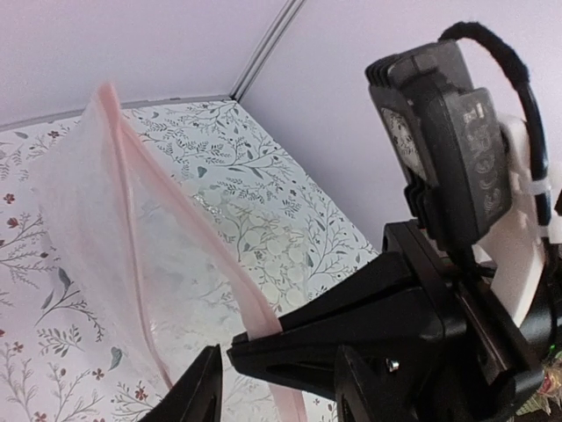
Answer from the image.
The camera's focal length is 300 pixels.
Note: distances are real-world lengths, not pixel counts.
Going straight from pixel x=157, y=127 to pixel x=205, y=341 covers 40 centimetres.
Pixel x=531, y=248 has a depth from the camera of 7 centimetres.
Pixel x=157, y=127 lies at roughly 54 centimetres from the camera.
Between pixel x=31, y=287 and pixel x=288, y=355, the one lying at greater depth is pixel x=31, y=287.
